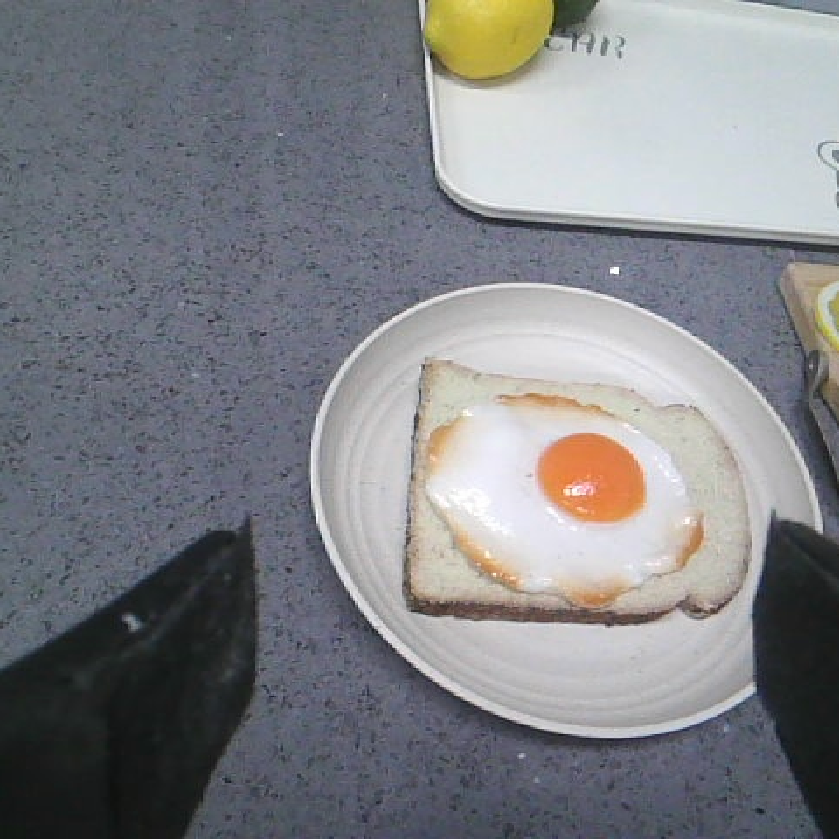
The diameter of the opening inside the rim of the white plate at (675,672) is 7.2 inches.
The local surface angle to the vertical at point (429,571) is 84°.
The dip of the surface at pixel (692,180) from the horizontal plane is 1°.
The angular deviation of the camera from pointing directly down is 37°.
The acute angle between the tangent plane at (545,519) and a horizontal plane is 5°.
